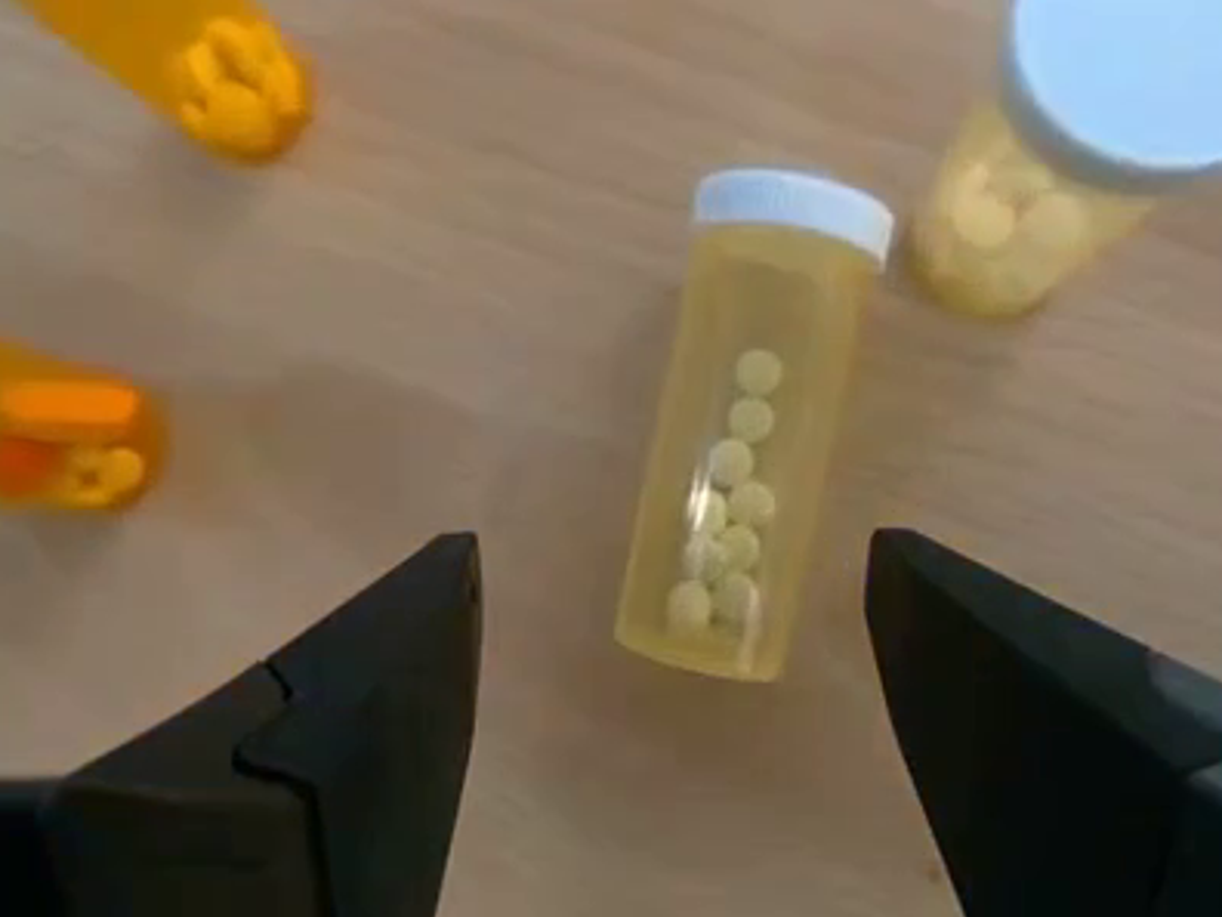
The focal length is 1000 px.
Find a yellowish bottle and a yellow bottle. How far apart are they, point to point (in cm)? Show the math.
Yellowish bottle: at (794, 233), depth ≈ 12.7 cm
Yellow bottle: at (1171, 13), depth ≈ 8.6 cm
Difference in the image plane ≈ 2.8 cm
Depth difference = 12.7 - 8.6 = 4.1 cm
Distance = sqrt(difference in the image plane^2 + depth difference^2) = sqrt(2.8^2 + 4.1^2) = 5.0 cm
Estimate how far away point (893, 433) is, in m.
0.145
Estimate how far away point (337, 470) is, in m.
0.154
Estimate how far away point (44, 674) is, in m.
0.154
